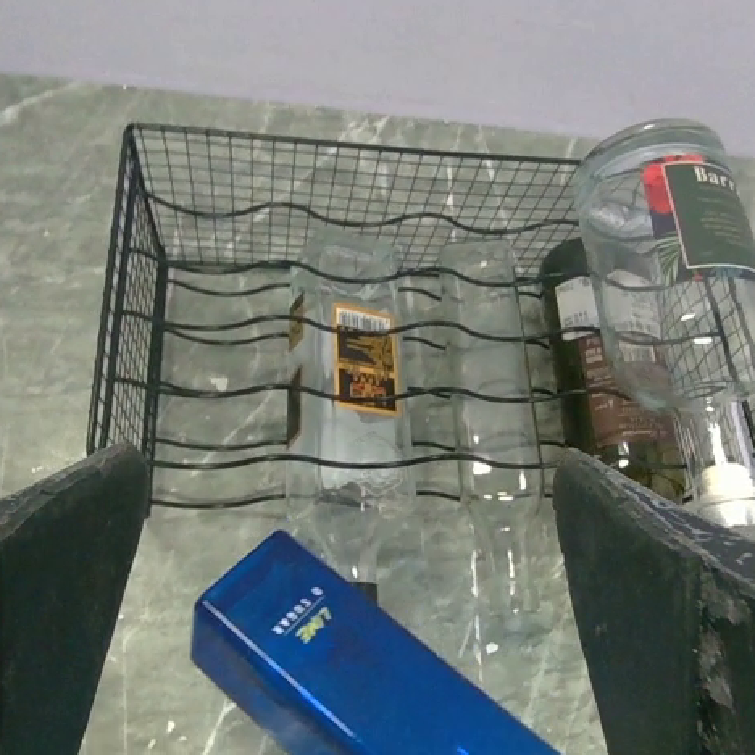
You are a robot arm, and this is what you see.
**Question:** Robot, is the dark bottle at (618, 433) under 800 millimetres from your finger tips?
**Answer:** yes

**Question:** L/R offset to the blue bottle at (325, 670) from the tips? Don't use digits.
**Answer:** left sixteen millimetres

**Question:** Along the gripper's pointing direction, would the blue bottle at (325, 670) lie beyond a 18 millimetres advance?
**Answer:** no

